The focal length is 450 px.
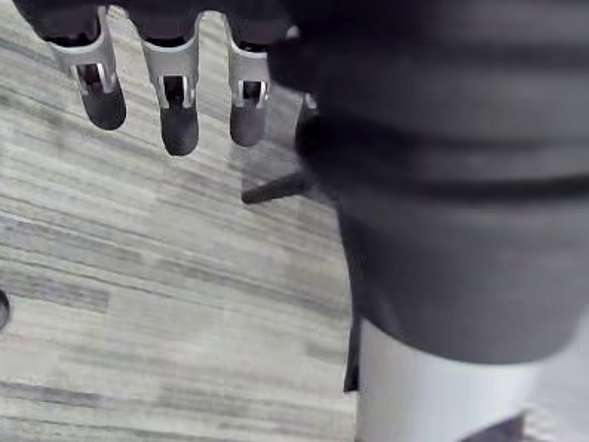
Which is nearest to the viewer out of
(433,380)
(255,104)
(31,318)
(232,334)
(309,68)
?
(309,68)

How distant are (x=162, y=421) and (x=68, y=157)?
379 millimetres

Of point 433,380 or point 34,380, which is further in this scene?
point 34,380

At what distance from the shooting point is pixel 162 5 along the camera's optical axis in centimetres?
8.3

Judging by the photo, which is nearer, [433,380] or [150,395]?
[433,380]

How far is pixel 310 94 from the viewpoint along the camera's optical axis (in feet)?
0.252

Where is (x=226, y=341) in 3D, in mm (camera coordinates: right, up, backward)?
(-104, -181, -673)

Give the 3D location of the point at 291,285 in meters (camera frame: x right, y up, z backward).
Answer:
(-0.008, -0.105, -0.741)

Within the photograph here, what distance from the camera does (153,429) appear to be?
23.95 inches

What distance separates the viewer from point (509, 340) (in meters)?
0.085

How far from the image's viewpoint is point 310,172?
86mm

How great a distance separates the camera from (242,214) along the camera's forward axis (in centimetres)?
68.6

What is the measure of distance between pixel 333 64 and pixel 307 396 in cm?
76.2

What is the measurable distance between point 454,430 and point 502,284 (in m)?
0.037

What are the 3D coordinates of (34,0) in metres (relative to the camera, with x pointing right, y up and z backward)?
(-0.053, 0.045, -0.085)

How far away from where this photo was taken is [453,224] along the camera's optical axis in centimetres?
7.3

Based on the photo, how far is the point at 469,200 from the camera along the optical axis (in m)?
0.070

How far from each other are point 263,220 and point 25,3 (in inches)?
24.53

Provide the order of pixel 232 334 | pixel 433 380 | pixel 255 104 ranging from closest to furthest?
pixel 433 380
pixel 255 104
pixel 232 334

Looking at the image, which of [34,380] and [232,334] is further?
[232,334]

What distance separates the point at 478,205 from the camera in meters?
0.070

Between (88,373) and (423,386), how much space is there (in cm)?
57.0
